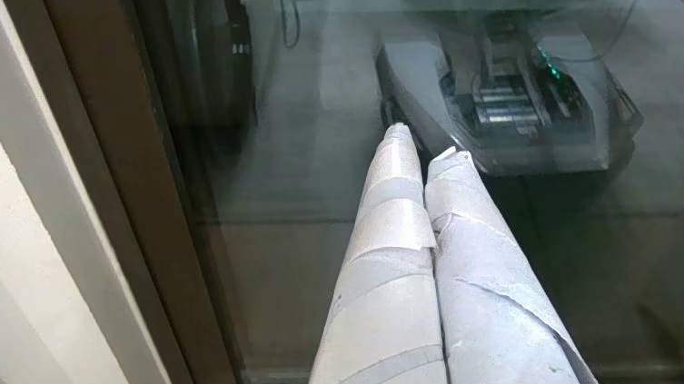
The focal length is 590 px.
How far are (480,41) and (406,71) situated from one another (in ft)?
0.263

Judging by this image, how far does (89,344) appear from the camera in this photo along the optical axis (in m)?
0.725

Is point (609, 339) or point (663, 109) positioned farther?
point (609, 339)

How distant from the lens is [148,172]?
0.659m

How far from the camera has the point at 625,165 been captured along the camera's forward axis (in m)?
0.699

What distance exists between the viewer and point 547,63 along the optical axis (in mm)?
611

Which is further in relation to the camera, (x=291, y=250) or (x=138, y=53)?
(x=291, y=250)

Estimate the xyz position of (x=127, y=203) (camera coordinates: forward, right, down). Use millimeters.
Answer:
(689, -246, 15)

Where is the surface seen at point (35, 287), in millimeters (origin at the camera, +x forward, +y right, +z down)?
(654, -335, 105)

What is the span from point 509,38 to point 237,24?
27.0 cm

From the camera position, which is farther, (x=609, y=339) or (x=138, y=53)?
(x=609, y=339)

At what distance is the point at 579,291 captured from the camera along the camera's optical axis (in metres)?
0.855

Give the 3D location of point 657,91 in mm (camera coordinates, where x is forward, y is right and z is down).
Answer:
(630, 346, -110)

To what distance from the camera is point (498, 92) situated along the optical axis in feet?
2.086

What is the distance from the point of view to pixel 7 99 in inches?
21.44

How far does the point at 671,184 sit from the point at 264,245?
0.524 metres

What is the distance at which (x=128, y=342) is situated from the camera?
79.2 centimetres

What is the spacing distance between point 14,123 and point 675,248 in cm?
81.1

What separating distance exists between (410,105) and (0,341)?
0.566 meters

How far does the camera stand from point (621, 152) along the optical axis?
2.246 feet

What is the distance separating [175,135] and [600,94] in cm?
46.6
